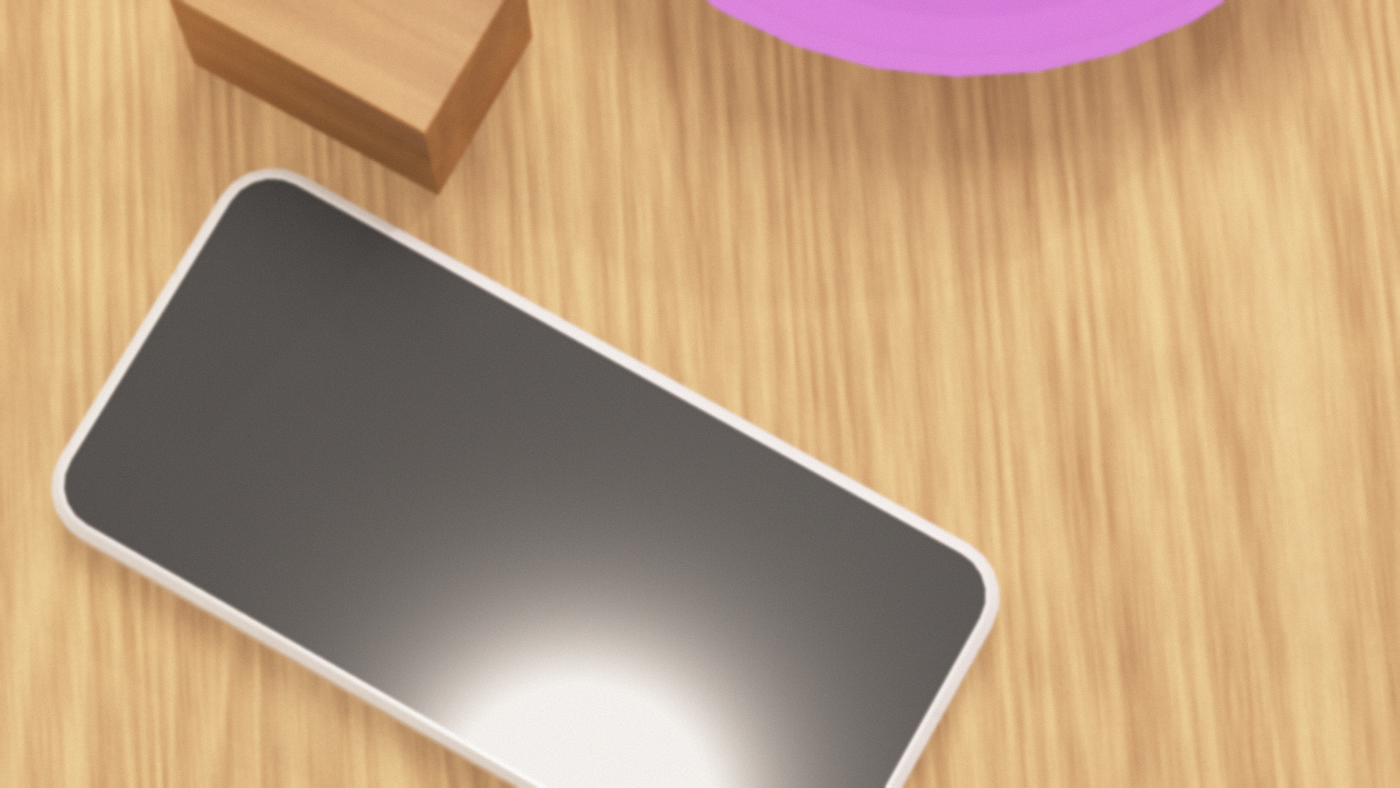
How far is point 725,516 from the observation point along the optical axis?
679 millimetres

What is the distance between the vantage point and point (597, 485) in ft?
2.231

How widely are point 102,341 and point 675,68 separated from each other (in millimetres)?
105

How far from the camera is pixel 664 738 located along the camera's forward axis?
671 millimetres

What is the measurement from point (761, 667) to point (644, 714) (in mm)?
20

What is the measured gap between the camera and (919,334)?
27.33 inches

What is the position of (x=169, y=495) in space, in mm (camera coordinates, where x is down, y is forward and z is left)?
(16, 680, 85)

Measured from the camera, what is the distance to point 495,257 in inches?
27.45

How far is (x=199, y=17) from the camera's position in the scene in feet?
2.206

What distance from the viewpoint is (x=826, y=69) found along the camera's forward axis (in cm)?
70.5

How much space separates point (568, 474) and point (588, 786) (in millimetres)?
51

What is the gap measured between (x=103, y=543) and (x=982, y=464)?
14.3 centimetres

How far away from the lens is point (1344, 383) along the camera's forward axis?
2.271 feet

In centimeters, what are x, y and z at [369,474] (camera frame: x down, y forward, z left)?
(1.3, 68.0, 5.3)

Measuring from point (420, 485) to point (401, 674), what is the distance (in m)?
0.031

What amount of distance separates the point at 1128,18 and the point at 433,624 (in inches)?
5.86

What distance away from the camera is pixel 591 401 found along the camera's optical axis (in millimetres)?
683

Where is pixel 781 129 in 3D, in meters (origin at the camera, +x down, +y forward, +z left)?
(-0.044, 0.702, -0.014)
